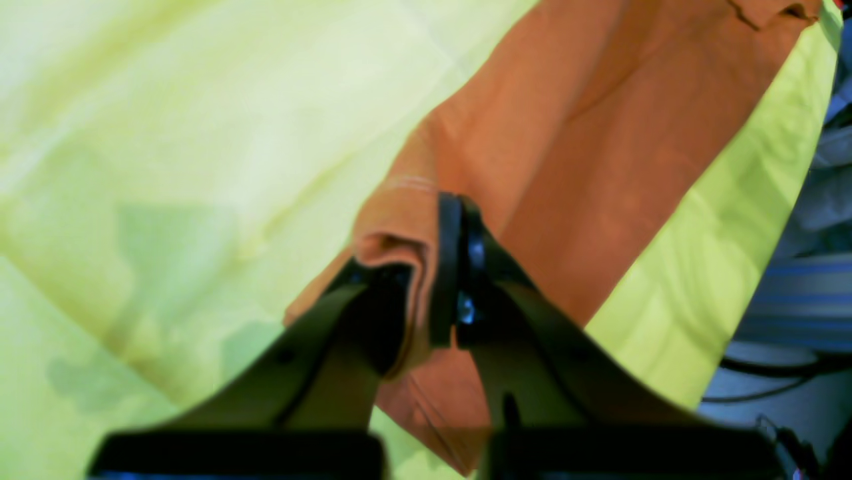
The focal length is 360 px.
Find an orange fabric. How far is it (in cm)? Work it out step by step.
Position in the image: (608, 101)
Edge pixels: (457, 93), (648, 243)
Apparent size = sqrt((648 - 457)**2 + (243 - 93)**2) = 243 px
True size ~ 16.1 cm
Depth = focal length * true size / apparent size = 360 * 16.1 / 243 = 23.9 cm
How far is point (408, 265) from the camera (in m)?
0.101
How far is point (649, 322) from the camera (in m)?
0.239
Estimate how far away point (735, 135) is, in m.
0.281
